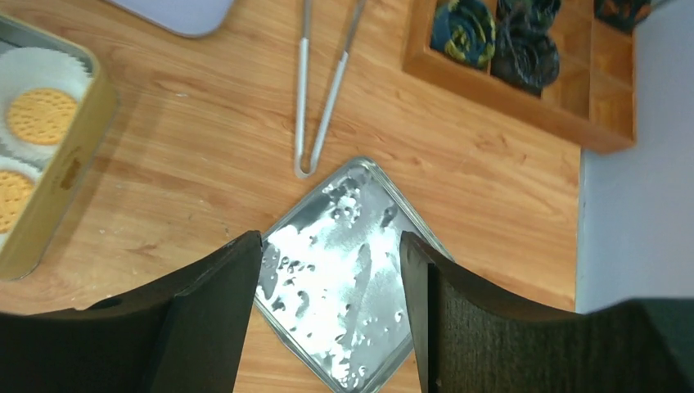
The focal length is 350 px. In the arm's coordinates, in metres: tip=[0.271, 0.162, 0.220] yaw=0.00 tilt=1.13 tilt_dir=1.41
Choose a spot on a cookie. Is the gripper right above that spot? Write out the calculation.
Cookie: pixel (39, 115)
Where the gripper would land: (271, 262)
Error right in the picture ≈ -0.194 m
Error up in the picture ≈ 0.112 m
Picture right, in the arm's axes = (cos(yaw), sin(yaw)) = (cos(0.00), sin(0.00)) = (1.000, 0.000)
Picture up, in the arm's axes = (-sin(yaw), cos(yaw)) = (0.000, 1.000)
Move = error right · picture right + error up · picture up = -0.194 · (1.000, 0.000) + 0.112 · (0.000, 1.000) = (-0.194, 0.112) m
New position = tip + move = (0.271, 0.162) + (-0.194, 0.112) = (0.077, 0.274) m
Distance to move = √((-0.194)² + 0.112²) = 0.224 m
Lined up (within 0.02 m)? 0.224 ≥ 0.02, so no
